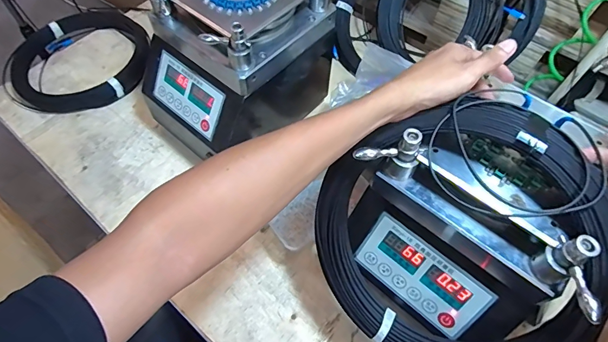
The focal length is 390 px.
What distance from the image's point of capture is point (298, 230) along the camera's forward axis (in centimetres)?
66.4

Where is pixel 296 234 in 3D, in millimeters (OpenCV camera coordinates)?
(-14, 107, 659)

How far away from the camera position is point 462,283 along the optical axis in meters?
0.459

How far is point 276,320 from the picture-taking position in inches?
23.23

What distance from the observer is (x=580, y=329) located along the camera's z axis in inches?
14.71

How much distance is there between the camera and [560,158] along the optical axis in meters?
0.365

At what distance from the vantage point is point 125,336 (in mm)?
251

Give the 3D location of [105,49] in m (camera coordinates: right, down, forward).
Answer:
(-0.467, -0.287, 0.880)

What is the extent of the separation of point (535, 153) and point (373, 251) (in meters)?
0.223

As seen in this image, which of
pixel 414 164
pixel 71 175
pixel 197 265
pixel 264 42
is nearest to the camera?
pixel 197 265

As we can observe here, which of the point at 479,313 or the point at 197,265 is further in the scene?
the point at 479,313

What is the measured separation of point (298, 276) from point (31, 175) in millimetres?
1440

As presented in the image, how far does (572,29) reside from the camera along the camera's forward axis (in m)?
0.788

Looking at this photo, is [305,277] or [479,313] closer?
[479,313]

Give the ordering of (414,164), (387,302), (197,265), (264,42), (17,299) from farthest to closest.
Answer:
(264,42), (387,302), (414,164), (197,265), (17,299)

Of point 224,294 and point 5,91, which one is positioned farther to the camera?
point 5,91

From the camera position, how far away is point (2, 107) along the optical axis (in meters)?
0.766

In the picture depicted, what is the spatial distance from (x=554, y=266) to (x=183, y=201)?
1.124 feet

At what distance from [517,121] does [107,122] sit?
0.733 metres

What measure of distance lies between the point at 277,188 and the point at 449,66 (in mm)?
224

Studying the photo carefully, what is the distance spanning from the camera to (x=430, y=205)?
1.418 ft

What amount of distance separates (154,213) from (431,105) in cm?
28.7

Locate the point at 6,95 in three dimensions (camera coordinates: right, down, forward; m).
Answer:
(-0.625, -0.159, 0.782)
